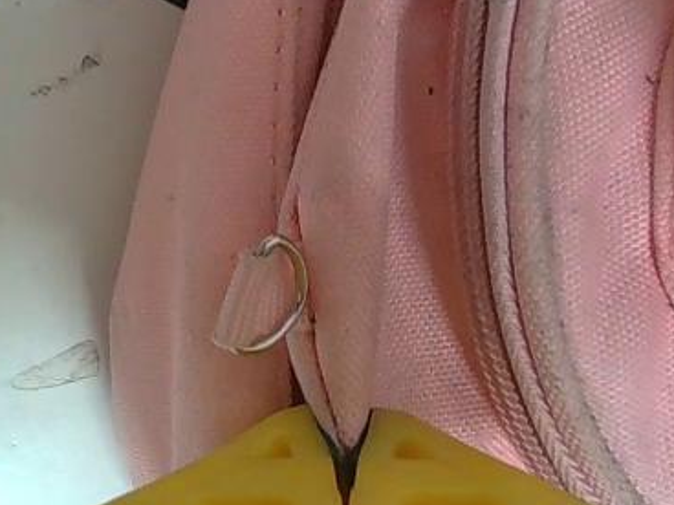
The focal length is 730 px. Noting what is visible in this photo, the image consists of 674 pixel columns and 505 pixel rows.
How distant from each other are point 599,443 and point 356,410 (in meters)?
0.055

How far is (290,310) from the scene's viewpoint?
0.297 feet

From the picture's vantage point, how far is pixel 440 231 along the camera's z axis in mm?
107

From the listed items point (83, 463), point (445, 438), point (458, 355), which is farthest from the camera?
point (83, 463)

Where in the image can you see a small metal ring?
(273, 295)

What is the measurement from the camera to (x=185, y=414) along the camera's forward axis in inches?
4.18

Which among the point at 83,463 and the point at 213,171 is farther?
the point at 83,463

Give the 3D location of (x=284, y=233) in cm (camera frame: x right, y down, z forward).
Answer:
(-0.7, -0.3, 9.3)

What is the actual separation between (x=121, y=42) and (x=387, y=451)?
0.265 ft

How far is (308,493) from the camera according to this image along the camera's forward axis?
0.073 meters

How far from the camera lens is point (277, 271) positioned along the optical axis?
91 mm

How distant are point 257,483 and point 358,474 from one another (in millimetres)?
10

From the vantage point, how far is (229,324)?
94mm

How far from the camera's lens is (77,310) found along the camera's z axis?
12.6cm

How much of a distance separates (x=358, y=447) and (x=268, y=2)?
0.058 m

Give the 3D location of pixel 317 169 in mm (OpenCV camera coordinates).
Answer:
(-2, -10, 89)

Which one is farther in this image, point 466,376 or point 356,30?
point 466,376

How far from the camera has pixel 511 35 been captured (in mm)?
102
